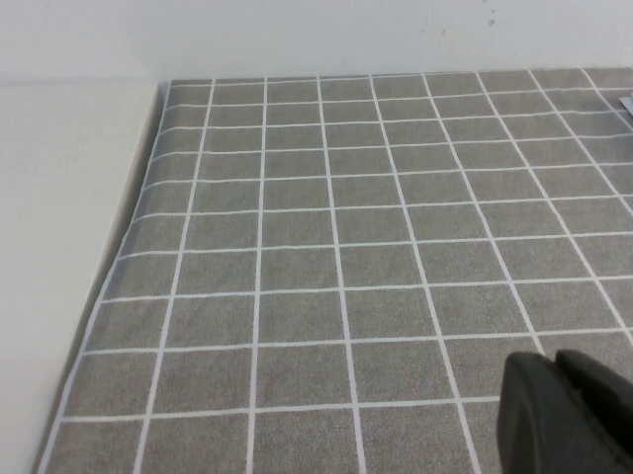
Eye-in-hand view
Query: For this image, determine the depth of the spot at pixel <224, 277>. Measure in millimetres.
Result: 369 mm
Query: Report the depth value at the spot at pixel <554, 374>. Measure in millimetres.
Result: 98 mm
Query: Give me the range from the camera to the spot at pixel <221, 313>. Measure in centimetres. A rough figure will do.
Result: 35 cm
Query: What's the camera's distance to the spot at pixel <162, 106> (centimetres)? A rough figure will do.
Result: 56 cm
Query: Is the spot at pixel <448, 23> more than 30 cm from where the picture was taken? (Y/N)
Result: Y
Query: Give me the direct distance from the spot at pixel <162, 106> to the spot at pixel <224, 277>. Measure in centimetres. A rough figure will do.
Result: 26 cm
